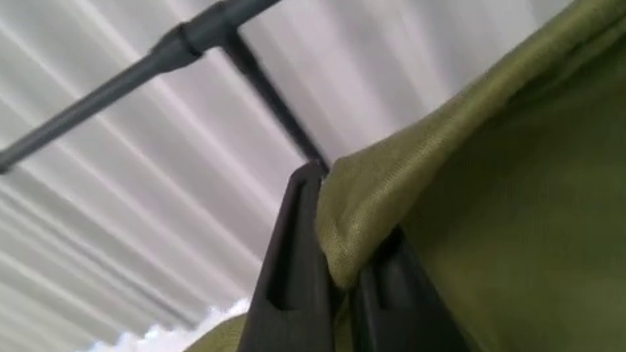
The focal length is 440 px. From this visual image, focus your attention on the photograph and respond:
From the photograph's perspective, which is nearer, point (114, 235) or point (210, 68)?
point (210, 68)

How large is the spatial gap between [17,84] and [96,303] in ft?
3.36

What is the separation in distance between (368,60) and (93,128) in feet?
2.51

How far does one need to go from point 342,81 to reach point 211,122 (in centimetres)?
36.8

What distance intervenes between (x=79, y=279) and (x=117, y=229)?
38.3 cm

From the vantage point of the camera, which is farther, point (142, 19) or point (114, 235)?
point (114, 235)

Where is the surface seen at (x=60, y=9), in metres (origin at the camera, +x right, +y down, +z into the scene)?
(-0.572, -0.377, 0.947)

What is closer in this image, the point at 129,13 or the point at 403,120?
the point at 129,13

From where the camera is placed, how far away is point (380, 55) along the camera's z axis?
41.25 inches

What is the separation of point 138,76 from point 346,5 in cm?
66.6

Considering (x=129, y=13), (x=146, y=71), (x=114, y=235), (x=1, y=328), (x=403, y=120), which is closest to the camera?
(x=146, y=71)

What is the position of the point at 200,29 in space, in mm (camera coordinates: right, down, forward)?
(-101, -131, 382)

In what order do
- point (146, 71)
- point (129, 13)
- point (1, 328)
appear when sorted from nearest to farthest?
1. point (146, 71)
2. point (129, 13)
3. point (1, 328)

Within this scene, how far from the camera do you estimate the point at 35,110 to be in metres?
1.12

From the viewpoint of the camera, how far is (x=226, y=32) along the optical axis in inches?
15.23

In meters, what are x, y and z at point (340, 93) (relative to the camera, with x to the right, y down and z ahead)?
(0.071, -0.212, 1.120)

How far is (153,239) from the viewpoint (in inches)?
57.92

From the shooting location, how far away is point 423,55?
104.1cm

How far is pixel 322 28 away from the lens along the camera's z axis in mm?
1004

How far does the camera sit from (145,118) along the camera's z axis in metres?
1.16

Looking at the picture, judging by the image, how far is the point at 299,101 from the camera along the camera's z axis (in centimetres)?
112.5

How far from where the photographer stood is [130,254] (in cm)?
152.6

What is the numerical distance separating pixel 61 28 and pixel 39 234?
2.701ft
